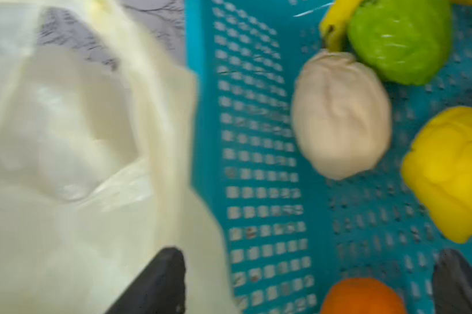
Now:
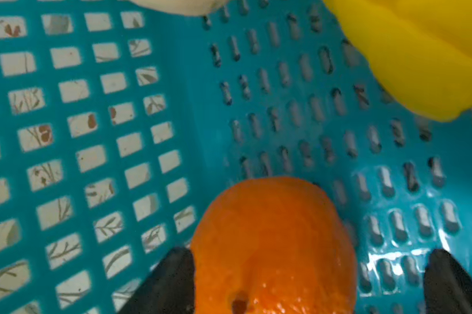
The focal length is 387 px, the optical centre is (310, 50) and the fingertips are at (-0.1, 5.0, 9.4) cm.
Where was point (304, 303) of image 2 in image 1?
out of view
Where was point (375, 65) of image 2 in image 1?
[429, 212]
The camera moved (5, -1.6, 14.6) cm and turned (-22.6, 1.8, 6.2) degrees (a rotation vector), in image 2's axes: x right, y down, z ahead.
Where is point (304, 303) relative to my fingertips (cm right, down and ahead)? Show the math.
Same point in image 1: out of view, so can't triangulate
Depth ≈ 10.9 cm
Right of the camera ≈ -0.2 cm
Down from the camera ≈ 6.7 cm
From the fingertips = (right, down, depth) - fingertips = (-0.2, 6.7, 10.9) - (-0.1, 5.0, 9.4) = (-0.1, 1.7, 1.5) cm
If I closed now, would that point be between the fingertips? no
